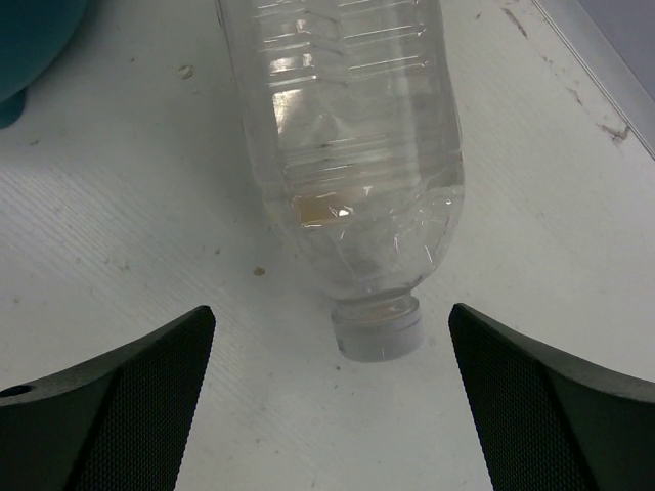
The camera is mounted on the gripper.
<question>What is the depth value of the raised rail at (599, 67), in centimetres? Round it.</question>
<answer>Approximately 22 cm.</answer>
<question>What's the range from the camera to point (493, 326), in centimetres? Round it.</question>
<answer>Approximately 11 cm.</answer>
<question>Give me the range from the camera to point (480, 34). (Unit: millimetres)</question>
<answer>Approximately 209 mm.</answer>
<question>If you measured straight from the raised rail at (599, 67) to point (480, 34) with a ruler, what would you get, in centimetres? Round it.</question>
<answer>Approximately 7 cm.</answer>
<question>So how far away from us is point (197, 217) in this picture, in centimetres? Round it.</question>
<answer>Approximately 21 cm.</answer>
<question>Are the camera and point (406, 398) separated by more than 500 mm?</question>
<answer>No.</answer>
